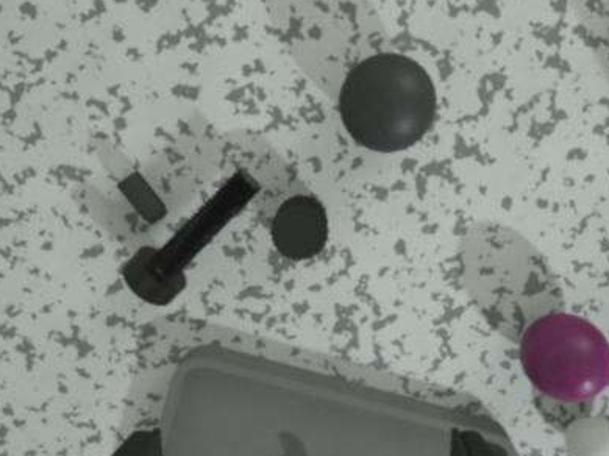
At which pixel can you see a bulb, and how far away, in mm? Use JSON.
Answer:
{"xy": [598, 438], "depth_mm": 341}

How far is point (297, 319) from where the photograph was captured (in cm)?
35.7

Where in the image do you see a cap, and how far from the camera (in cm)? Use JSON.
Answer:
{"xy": [300, 228], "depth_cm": 30.7}

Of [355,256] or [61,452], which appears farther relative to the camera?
[61,452]

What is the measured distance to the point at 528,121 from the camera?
1.031ft

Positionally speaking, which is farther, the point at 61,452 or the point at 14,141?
the point at 61,452

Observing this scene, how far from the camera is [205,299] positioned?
355 mm

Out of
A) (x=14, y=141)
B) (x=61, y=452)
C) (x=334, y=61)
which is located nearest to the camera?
(x=334, y=61)

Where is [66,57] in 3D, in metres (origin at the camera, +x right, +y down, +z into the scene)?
(-0.145, -0.105, 0.316)

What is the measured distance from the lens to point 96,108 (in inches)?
12.73

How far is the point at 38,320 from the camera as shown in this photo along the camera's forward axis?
14.30 inches

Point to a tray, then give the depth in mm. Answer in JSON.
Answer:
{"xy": [302, 433], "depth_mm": 377}

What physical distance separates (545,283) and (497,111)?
12.5 centimetres

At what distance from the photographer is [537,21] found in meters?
0.30

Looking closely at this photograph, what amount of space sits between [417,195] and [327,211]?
0.200ft

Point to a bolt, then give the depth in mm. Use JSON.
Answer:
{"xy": [164, 266], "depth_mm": 320}

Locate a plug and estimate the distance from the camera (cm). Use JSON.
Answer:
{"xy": [136, 189], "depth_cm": 32.2}

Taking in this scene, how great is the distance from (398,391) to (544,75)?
9.38 inches

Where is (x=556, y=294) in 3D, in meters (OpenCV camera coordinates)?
(0.177, 0.046, 0.345)

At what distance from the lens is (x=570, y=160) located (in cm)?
32.0

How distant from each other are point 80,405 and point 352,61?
1.001ft

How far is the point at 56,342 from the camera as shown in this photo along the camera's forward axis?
36.7 cm

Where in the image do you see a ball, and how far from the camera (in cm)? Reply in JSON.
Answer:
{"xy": [388, 102], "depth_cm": 26.0}
